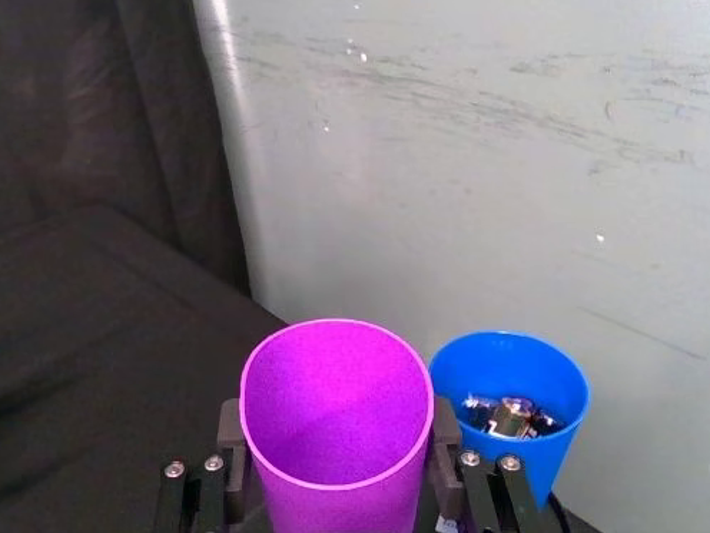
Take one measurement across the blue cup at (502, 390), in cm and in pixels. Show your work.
True size ≈ 6.3 cm
Opposite edges: (446, 346), (569, 443)
Size in the image = √((569 − 446)² + (443 − 346)²) = 157 px
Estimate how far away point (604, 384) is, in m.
0.61
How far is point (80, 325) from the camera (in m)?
0.59
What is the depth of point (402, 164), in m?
0.73
